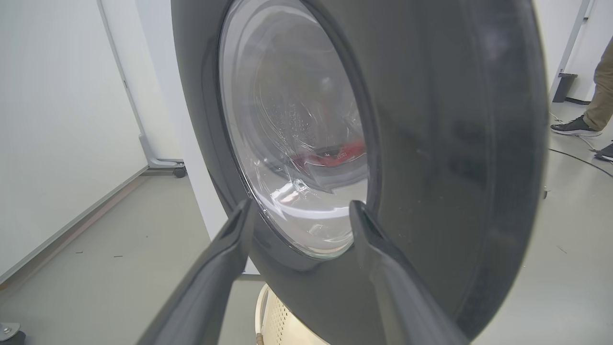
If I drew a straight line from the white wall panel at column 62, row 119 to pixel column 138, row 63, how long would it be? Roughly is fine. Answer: Close to 16 in.
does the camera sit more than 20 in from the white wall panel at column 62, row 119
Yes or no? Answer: yes
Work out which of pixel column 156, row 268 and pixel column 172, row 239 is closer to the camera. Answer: That would be pixel column 156, row 268.
